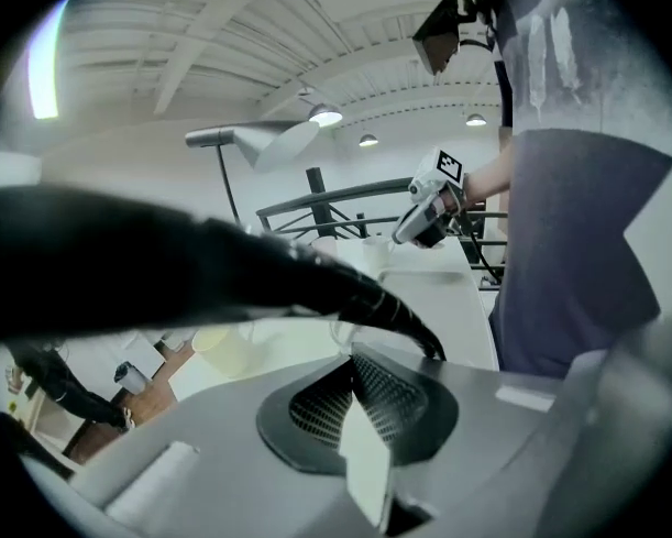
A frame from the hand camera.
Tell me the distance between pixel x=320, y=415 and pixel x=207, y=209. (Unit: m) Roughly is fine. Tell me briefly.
Close to 2.7 metres.
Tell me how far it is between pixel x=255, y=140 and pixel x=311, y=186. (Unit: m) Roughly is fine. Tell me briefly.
2.0 metres
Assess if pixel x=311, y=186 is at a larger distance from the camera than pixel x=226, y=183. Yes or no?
Yes.
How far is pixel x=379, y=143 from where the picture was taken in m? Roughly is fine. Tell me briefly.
3.6 metres from the camera.
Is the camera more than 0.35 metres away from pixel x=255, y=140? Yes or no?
No.
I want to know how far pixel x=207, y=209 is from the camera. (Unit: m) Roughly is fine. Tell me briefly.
Approximately 1.9 metres.
